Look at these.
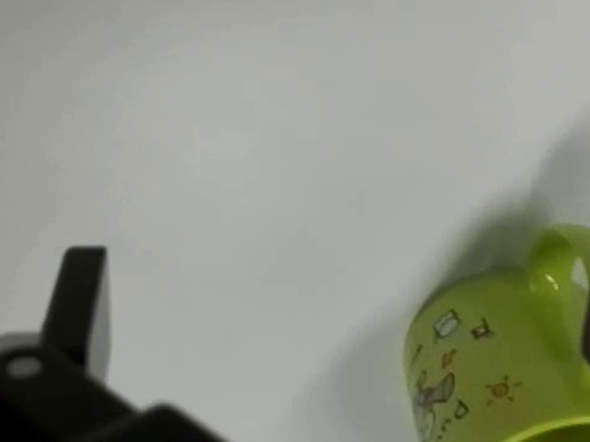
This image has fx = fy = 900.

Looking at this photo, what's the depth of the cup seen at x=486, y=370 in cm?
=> 30.6
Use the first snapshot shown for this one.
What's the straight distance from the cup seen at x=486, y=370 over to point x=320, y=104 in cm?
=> 10.8
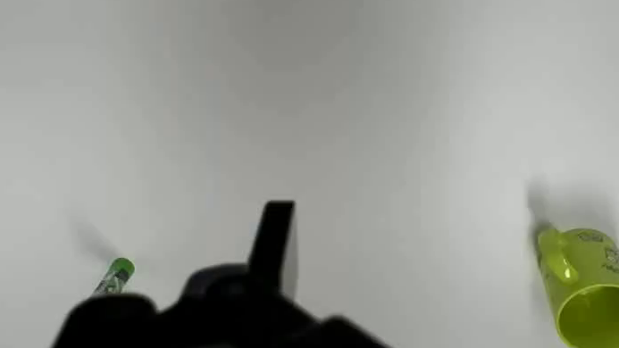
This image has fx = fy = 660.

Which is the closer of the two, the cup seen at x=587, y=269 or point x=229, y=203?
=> cup seen at x=587, y=269
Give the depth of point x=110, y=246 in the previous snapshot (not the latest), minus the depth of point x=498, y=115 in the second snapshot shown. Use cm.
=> -27.2
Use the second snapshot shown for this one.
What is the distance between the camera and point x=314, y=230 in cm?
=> 71.8
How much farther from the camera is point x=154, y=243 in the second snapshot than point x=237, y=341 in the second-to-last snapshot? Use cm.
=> 38.8
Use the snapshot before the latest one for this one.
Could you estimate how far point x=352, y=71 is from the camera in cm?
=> 32.5
